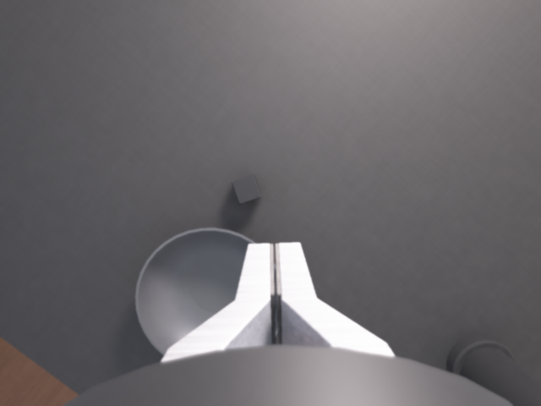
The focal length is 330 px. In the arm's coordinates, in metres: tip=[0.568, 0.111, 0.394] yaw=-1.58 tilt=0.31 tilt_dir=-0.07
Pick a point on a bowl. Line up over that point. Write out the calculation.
Bowl: at (189, 283)
Where the gripper would land: (267, 191)
Gap right in the image: about -0.112 m
Gap up in the image: about -0.125 m
Image right, in the arm's axes = (cos(yaw), sin(yaw)) = (cos(-1.58), sin(-1.58)) = (-0.009, -1.000)
Image up, in the arm's axes = (-sin(yaw), cos(yaw)) = (1.000, -0.009)
Move = gap right * image right + gap up * image up = -0.112 * (-0.009, -1.000) + (-0.125) * (1.000, -0.009) = (-0.124, 0.113) m
Goal = tip + move = (0.568, 0.111) + (-0.124, 0.113) = (0.444, 0.224) m
Distance to move = sqrt((-0.124)^2 + 0.113^2) = 0.168 m
Lined up before the move (within 0.02 m)? 0.168 >= 0.02, so no
